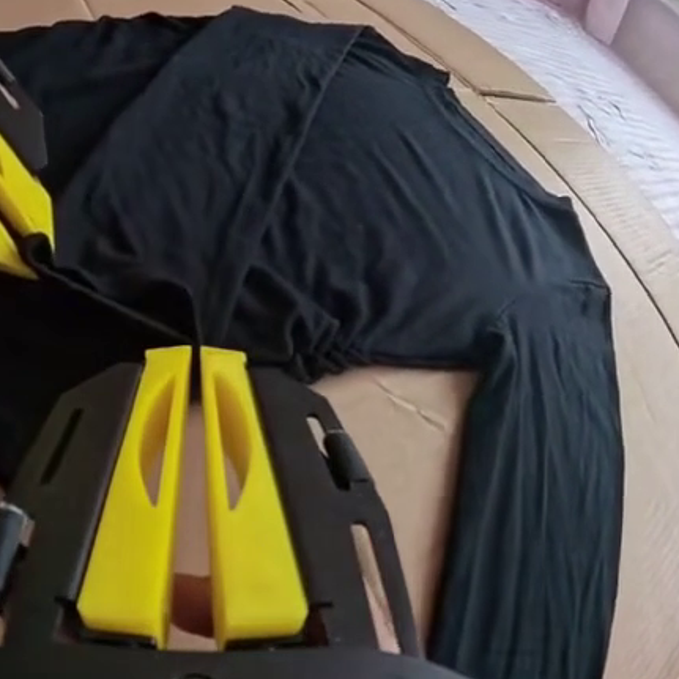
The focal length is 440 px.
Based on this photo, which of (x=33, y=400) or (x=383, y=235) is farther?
(x=383, y=235)

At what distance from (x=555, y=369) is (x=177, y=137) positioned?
44.2 centimetres

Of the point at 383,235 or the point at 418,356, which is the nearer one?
the point at 418,356

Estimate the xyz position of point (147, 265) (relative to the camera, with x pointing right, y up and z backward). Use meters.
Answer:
(-0.145, 0.059, -0.313)

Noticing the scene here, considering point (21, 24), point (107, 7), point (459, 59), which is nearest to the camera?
point (21, 24)

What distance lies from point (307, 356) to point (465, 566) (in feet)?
0.60

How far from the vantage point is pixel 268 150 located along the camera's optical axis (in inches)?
17.16

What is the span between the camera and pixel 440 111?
638mm

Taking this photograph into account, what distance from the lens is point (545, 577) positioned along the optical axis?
31.4cm

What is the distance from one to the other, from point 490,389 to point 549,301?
0.18 metres

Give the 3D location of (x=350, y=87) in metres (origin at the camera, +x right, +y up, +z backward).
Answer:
(0.035, 0.353, -0.582)

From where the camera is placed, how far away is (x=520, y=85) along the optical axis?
0.91 metres

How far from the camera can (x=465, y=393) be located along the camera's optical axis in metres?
0.37

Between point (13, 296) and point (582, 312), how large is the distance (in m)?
0.58

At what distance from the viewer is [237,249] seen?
34.8 centimetres

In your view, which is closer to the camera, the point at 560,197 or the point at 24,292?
the point at 24,292

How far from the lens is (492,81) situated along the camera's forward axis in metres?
0.85

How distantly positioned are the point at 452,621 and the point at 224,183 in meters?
0.40

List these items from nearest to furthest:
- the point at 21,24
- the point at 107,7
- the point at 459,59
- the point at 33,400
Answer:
the point at 33,400, the point at 21,24, the point at 107,7, the point at 459,59

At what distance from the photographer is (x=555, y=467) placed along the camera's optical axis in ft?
1.22

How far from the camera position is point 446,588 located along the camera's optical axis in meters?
0.28

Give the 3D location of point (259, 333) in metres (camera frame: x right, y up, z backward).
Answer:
(-0.055, 0.005, -0.302)

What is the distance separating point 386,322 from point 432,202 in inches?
7.96
